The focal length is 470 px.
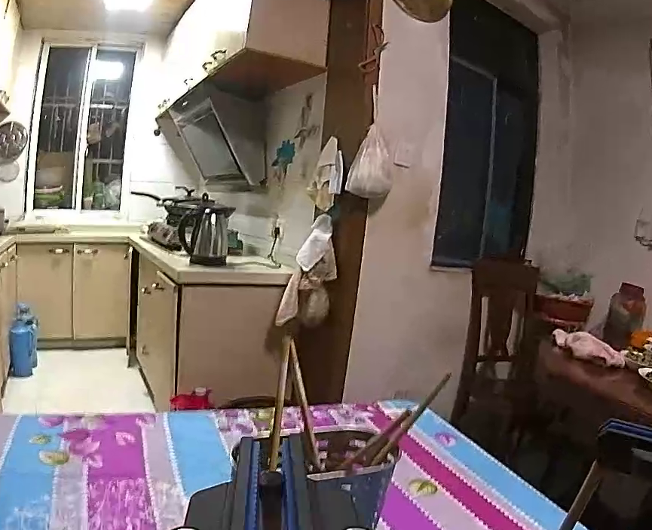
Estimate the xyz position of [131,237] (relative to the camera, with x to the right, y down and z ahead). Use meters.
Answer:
(-1.194, -0.191, 2.706)

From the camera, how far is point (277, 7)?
1.675 metres

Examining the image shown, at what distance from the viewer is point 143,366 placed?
8.005ft

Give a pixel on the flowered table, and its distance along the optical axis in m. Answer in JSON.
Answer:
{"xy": [59, 493], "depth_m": 0.420}

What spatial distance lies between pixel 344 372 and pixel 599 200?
5.405 feet

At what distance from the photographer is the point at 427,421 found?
781 mm

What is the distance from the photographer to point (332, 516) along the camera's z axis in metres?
0.085

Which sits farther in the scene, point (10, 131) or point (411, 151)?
point (10, 131)

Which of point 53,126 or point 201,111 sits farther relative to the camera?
point 53,126

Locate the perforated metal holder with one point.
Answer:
[356,485]

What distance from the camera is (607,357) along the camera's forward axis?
122.7 centimetres

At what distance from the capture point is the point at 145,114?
3.273 metres

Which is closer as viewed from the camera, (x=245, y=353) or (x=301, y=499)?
(x=301, y=499)

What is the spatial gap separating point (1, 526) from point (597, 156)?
2719 millimetres

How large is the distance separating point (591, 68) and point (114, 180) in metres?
3.336

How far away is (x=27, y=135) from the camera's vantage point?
278.3 cm

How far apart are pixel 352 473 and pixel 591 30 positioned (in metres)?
2.766

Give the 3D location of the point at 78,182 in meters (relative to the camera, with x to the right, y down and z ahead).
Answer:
(-1.841, -0.681, 3.127)

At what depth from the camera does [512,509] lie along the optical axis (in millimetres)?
528
